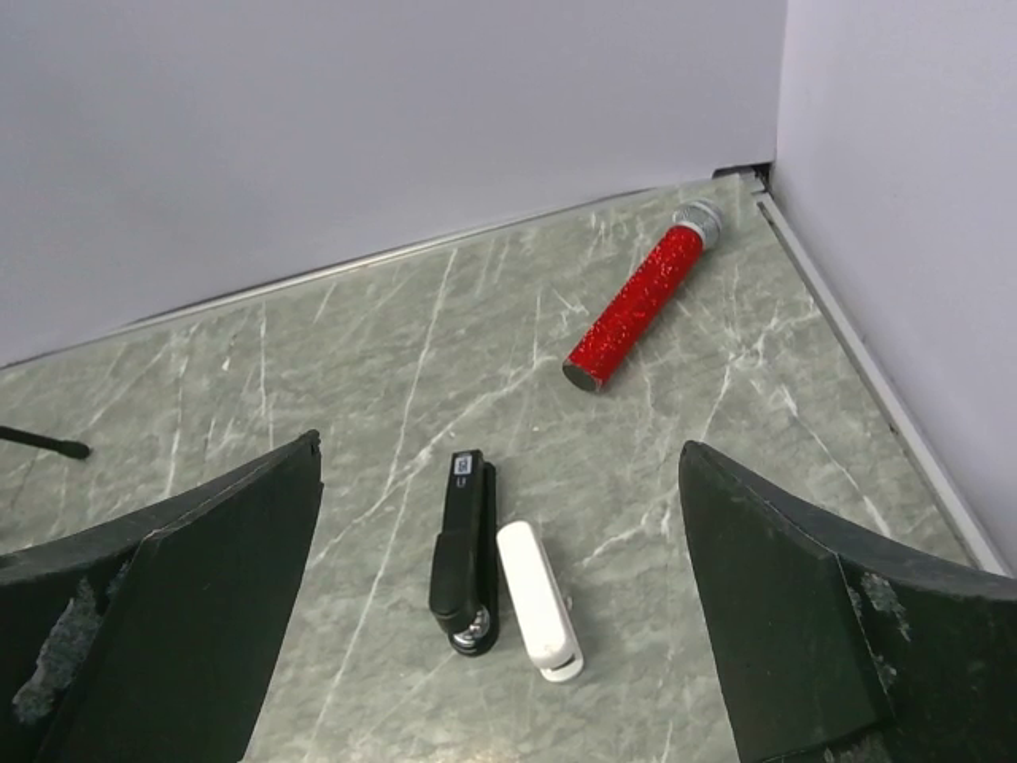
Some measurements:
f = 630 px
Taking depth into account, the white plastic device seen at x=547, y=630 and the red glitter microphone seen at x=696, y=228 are 39 cm apart.
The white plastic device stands 5 cm high.
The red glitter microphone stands 4 cm high.
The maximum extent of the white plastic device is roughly 11 cm.
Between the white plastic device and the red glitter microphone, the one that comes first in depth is the white plastic device.
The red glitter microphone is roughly 4 cm across.
